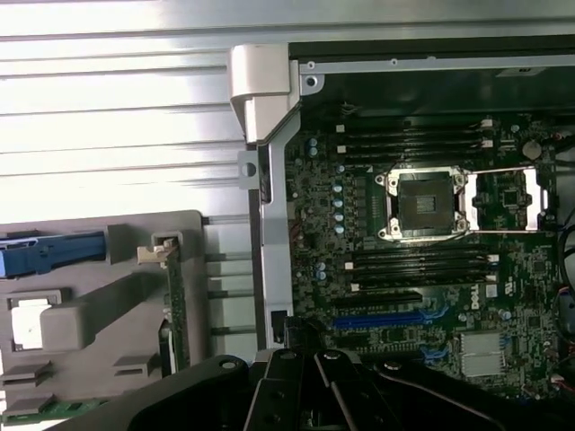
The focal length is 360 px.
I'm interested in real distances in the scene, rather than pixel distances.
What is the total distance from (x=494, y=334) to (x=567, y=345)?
82mm

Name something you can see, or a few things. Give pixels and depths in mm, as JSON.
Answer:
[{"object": "gpu", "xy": [172, 301], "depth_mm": 297}]

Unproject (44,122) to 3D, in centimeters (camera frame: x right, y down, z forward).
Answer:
(-25.5, -10.2, 36.8)

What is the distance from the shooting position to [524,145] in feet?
1.185

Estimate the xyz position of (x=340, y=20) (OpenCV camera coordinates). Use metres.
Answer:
(0.056, -0.211, 0.371)

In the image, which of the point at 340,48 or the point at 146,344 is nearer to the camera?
the point at 340,48

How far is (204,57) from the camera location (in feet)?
1.212

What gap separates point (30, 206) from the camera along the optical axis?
0.370 meters

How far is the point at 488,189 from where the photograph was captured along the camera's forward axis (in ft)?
1.198

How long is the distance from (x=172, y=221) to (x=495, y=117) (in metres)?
0.352

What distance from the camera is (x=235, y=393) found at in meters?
0.096

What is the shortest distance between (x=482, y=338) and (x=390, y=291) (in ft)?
0.354

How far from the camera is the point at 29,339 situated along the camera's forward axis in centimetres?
35.2

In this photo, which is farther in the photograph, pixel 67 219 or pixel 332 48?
pixel 67 219

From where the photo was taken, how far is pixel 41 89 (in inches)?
14.44

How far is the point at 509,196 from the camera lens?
1.201ft

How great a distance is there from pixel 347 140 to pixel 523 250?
0.722 ft

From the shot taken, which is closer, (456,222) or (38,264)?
(38,264)
